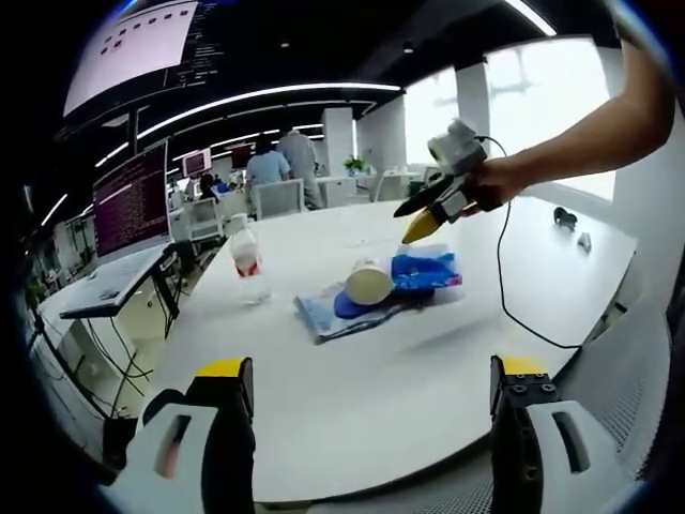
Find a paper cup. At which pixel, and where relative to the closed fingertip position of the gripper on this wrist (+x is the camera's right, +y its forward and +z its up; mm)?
[369, 285], offset (11, 249, 17)

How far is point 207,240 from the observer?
2.327 m

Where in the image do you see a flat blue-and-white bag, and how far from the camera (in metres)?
(324, 313), 0.374 metres

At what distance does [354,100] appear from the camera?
15.060ft

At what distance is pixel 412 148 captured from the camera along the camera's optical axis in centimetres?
409.6

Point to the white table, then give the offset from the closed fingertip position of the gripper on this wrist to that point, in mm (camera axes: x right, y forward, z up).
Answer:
(353, 375), offset (-11, 141, -89)

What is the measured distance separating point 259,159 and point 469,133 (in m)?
2.513

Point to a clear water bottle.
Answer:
[247, 265]

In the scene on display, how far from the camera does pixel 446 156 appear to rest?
274 millimetres

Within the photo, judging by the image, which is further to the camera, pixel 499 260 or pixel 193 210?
pixel 193 210

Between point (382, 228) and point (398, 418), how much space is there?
2.219 ft

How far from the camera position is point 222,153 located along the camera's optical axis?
4971 mm

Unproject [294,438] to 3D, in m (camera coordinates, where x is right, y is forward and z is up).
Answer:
(-0.074, 0.182, -0.184)

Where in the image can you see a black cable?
[503,303]

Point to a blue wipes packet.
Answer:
[429,272]

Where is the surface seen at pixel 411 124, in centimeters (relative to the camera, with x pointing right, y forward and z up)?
(94.3, 389.6, 283.2)

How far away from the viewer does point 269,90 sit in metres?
2.954

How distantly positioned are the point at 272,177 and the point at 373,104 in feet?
14.495

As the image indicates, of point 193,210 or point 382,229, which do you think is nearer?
point 382,229

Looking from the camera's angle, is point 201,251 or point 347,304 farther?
point 201,251

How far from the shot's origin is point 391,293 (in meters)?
0.418

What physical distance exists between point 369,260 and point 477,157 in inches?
9.82

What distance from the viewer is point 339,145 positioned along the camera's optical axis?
525.4 cm
